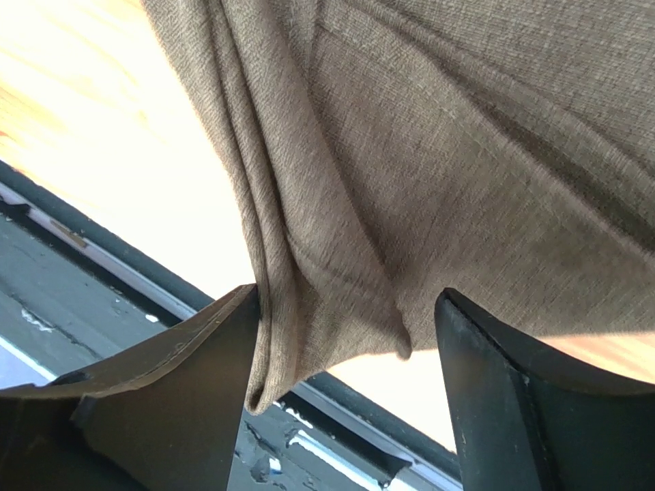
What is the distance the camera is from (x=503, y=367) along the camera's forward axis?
81mm

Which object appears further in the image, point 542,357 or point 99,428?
point 542,357

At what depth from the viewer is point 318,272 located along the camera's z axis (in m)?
0.154

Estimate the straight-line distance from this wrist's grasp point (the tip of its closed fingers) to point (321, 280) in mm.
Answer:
11

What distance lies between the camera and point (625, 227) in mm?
130

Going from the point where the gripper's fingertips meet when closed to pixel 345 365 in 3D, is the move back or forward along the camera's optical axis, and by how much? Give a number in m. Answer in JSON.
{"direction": "forward", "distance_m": 0.058}

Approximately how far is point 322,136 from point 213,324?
0.076 m

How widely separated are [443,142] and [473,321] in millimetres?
65

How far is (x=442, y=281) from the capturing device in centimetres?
16.2

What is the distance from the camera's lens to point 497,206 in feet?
0.472

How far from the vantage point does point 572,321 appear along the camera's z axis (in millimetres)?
144

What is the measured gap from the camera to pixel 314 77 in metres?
0.153

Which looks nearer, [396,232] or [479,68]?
[479,68]

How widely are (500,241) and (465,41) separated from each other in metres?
0.065

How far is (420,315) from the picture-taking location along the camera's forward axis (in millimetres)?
171

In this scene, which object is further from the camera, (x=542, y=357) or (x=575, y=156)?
(x=575, y=156)

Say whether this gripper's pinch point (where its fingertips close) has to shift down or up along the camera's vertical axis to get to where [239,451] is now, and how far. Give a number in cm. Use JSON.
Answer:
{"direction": "down", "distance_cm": 10.9}

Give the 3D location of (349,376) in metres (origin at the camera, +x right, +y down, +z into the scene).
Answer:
(0.011, 0.063, 0.209)

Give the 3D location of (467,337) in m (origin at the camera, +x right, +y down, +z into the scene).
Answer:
(0.034, 0.022, 0.106)

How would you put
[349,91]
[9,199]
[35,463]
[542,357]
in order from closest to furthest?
[35,463], [542,357], [349,91], [9,199]

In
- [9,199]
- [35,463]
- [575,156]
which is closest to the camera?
[35,463]

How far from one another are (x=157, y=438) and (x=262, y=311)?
8.6 cm

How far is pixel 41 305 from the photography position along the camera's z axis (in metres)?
0.297

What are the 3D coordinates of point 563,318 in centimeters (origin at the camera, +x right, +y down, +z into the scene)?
(8.0, 2.5, 14.5)

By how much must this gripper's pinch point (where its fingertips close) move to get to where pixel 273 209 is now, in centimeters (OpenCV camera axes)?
(-2.5, -2.9, 0.6)

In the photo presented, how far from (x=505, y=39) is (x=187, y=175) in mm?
140

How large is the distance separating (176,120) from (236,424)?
0.420 ft
